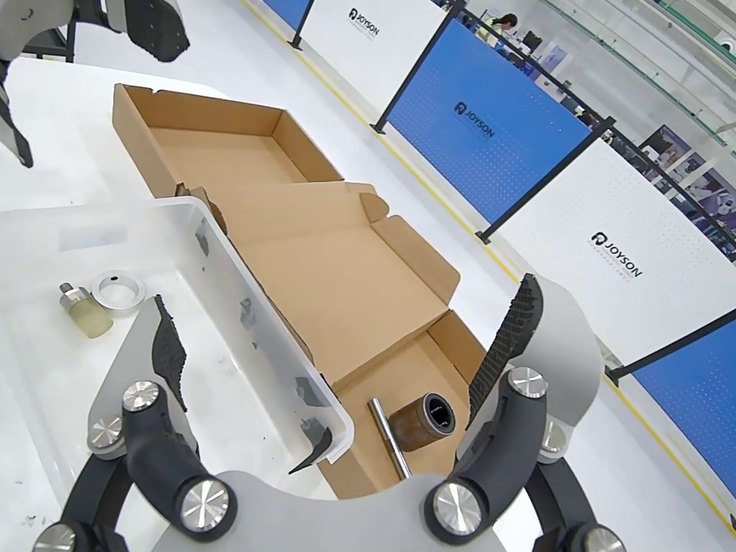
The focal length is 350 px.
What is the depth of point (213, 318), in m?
0.399
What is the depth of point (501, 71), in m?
2.436
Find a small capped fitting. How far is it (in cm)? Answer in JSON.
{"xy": [86, 314], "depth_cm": 32.8}
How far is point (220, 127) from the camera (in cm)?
64.2
